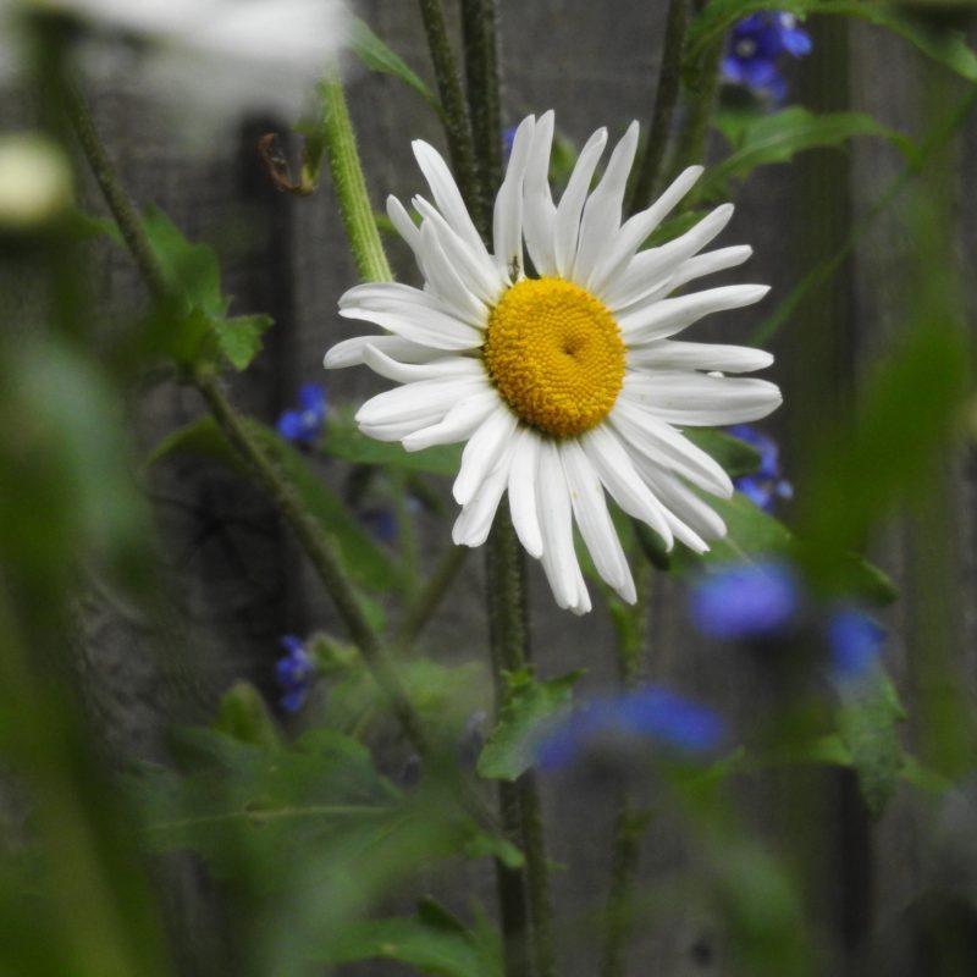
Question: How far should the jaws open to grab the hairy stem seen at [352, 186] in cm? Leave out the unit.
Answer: 0.3

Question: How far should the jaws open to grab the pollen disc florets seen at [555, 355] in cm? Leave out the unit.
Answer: 1.9

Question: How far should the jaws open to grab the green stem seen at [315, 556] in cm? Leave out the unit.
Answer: 0.3

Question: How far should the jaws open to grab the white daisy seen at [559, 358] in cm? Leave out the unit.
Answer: 5.6

